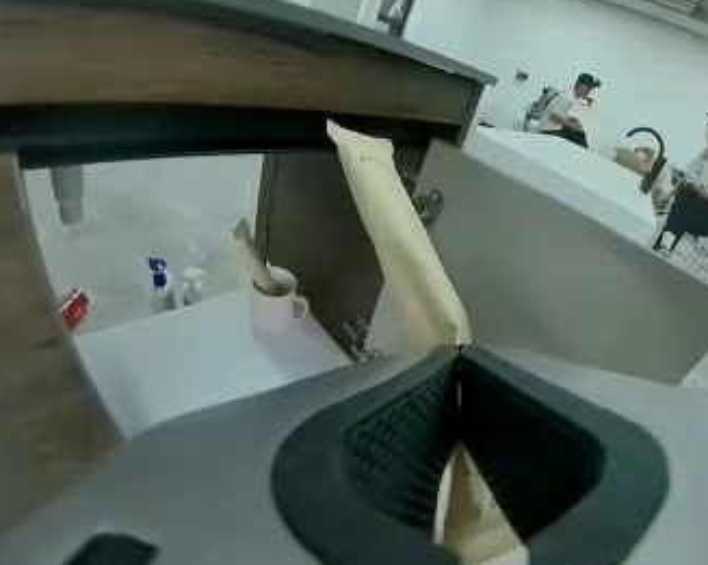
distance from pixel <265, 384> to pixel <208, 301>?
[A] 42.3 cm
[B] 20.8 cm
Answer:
[B]
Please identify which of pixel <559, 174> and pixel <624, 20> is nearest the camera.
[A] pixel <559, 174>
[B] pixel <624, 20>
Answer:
[A]
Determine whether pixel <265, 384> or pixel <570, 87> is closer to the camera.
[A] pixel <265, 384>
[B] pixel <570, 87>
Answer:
[A]
